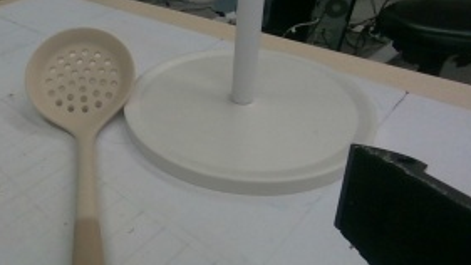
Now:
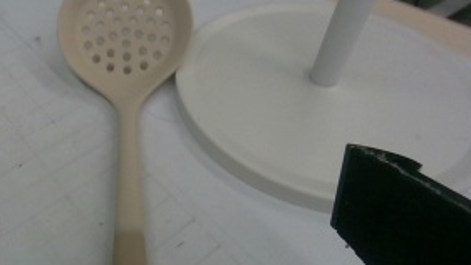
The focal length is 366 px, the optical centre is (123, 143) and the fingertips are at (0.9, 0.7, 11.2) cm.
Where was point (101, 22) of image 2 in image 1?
[61, 75]
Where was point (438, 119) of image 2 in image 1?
[330, 119]
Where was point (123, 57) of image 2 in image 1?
[80, 100]
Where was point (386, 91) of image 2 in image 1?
[292, 103]
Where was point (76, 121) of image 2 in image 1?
[44, 151]
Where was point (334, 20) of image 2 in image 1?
[236, 55]
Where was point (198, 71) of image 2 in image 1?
[143, 104]
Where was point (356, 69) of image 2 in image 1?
[267, 90]
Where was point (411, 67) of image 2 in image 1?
[310, 85]
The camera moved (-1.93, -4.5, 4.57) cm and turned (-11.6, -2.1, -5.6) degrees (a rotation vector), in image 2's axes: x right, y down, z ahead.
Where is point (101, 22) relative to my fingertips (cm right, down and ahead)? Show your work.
Match in image 1: (61, 75)
Lens distortion: small
Without the rotation = (61, 75) rotated by (11.6, 2.1, 5.6) degrees = (82, -11)
Parallax in y = -11 - 22 = -33 px
Pixels from centre = -11 - 143 = -154 px
Depth = (focal length * move down - pixels from centre * move ahead) / parallax = (366 * (-4.5) - (-154) * 4.57) / (-33) = (-1647 - (-703.78)) / (-33) = -943.22 / (-33) = 28.6 cm
Right of the camera = (x - centre x) * depth / focal length = (101 - 123) * 28.6 / 366 = -1.7 cm
Down from the camera = (y - centre y) * depth / focal length = (22 - 143) * 28.6 / 366 = -9.5 cm
Offset = (right, down, depth) - fingertips = (-1.7, -9.5, 28.6) - (0.9, 0.7, 11.2) = (-2.6, -10.2, 17.4) cm
Between the fingers? no
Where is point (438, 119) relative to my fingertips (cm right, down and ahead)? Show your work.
Match in image 1: (330, 119)
Lens distortion: small
Without the rotation = (330, 119) rotated by (11.6, 2.1, 5.6) degrees = (360, 64)
Parallax in x = 360 - 438 = -78 px
Pixels from centre = 360 - 123 = 237 px
Depth = (focal length * move right - pixels from centre * move ahead) / parallax = (366 * (-1.93) - 237 * 4.57) / (-78) = (-706.38 - 1083.09) / (-78) = -1789.47 / (-78) = 22.9 cm
Right of the camera: about 19.9 cm
Down from the camera: about -1.5 cm
Offset = (right, down, depth) - fingertips = (19.9, -1.5, 22.9) - (0.9, 0.7, 11.2) = (19.0, -2.2, 11.7) cm
Between the fingers? no
